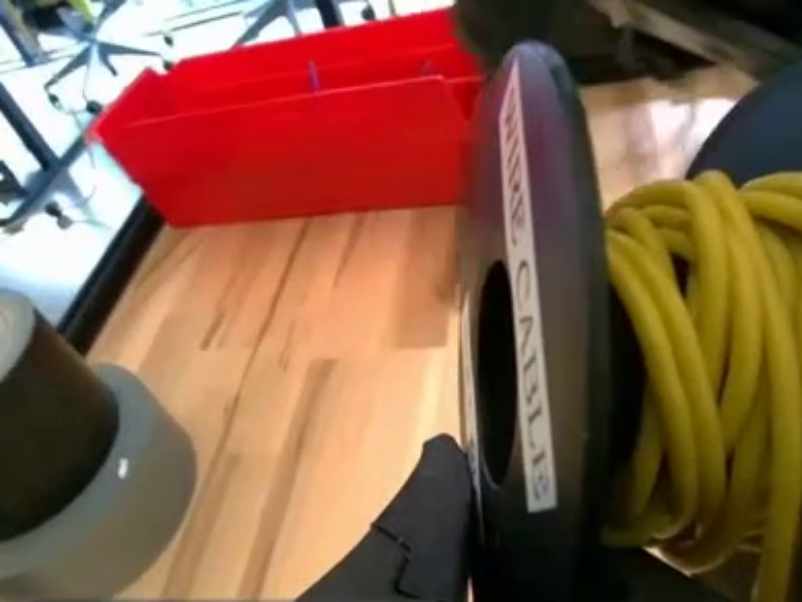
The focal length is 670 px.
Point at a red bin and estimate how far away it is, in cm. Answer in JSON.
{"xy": [308, 124], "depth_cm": 46.1}
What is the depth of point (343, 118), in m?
0.45
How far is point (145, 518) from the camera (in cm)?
34.6
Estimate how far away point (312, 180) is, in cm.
50.4
